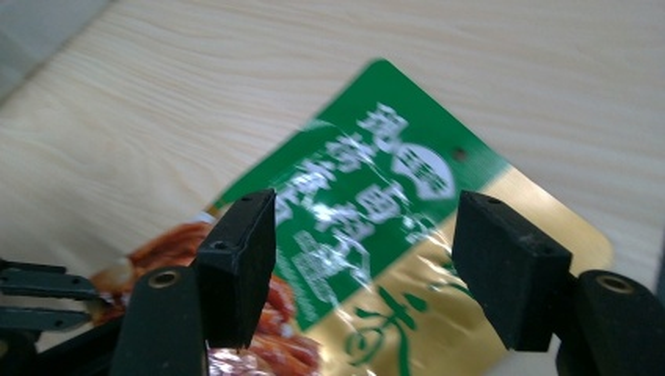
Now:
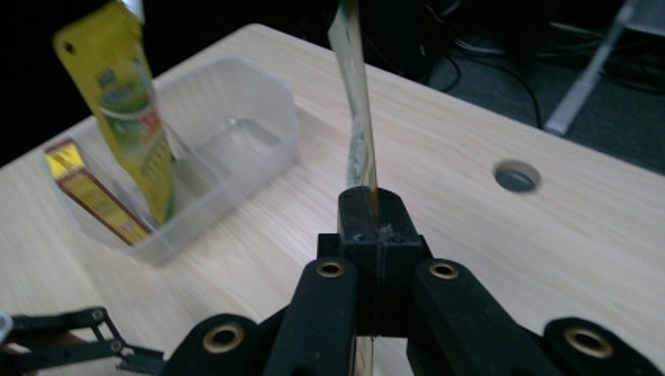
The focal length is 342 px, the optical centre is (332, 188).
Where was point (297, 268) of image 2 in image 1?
[110, 99]
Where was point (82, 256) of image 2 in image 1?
out of view
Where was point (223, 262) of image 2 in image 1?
[32, 117]
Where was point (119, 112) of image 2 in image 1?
out of view
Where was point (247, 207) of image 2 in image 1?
[61, 59]
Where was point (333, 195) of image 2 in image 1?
[154, 19]
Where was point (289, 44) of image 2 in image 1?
out of view
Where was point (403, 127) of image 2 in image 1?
out of view
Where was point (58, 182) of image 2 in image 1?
out of view
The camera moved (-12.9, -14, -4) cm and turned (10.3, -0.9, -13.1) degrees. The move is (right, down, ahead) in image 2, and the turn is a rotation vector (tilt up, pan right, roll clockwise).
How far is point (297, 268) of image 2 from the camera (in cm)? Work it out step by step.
Same point in image 1: (110, 99)
Lens distortion: small
Without the rotation = (110, 99) rotated by (-10.3, 0.9, 13.1) degrees = (144, 118)
Parallax in x = 144 − 297 = -153 px
Pixels from centre = 144 − 332 = -188 px
Depth = (focal length × move right − pixels from centre × move ahead) / parallax = (342 × (-12.9) − (-188) × (-4)) / (-153) = (-4411.8 − 752) / (-153) = -5163.8 / (-153) = 33.8 cm
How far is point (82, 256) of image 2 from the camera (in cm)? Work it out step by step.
Same point in image 1: out of view, so can't triangulate
Depth by eye ≈ 37.1 cm
